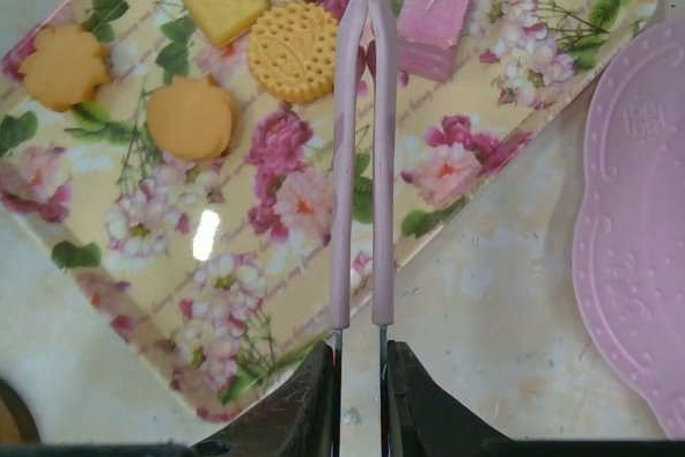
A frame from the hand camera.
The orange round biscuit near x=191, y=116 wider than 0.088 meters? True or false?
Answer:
false
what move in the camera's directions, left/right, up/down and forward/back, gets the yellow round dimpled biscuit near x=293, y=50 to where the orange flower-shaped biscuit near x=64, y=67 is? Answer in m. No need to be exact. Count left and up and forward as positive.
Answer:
(+0.11, +0.00, +0.01)
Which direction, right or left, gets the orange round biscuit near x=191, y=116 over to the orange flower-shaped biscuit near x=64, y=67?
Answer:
left
